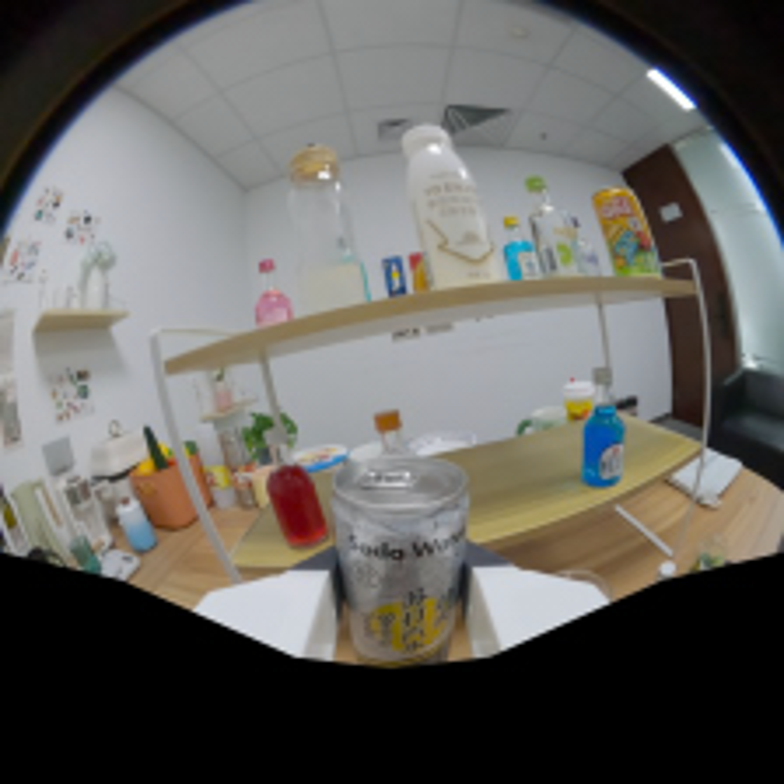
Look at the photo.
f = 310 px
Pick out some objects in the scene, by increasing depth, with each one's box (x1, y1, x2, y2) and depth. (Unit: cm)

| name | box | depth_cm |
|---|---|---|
| white milk bottle | [402, 126, 508, 290] | 17.0 |
| glass bottle with cork | [525, 175, 581, 276] | 17.9 |
| clear bottle green cap | [525, 175, 546, 192] | 18.1 |
| glass bottle with cork | [287, 144, 371, 315] | 18.3 |
| blue liquid bottle | [581, 368, 626, 486] | 20.0 |
| red liquid bottle | [266, 462, 329, 546] | 21.1 |
| blue liquid bottle | [504, 217, 542, 280] | 27.4 |
| pink liquid bottle | [256, 259, 294, 329] | 29.2 |
| orange pot | [130, 455, 214, 528] | 51.1 |

